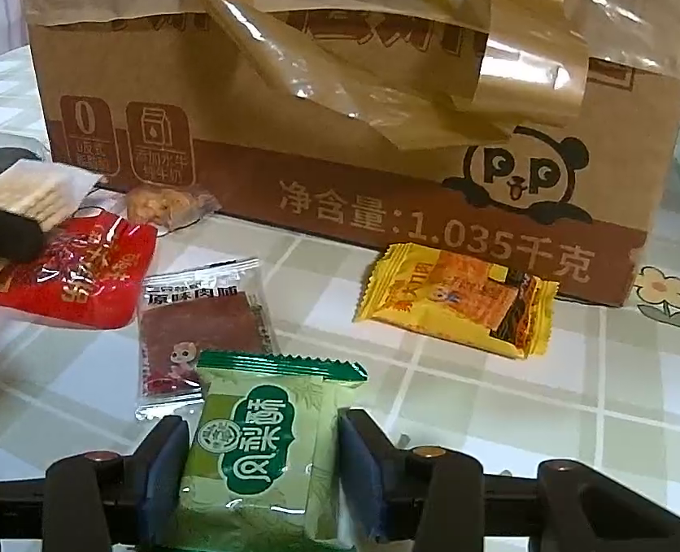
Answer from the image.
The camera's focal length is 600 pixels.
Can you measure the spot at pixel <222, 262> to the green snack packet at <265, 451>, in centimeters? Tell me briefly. It's about 12.6 cm.
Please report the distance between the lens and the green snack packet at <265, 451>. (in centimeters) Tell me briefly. Its depth is about 12.7 cm.
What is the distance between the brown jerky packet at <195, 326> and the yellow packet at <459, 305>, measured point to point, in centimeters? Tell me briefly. I'd say 9.1 cm.
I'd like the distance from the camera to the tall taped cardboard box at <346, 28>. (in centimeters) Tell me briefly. The depth is 19.6 cm.
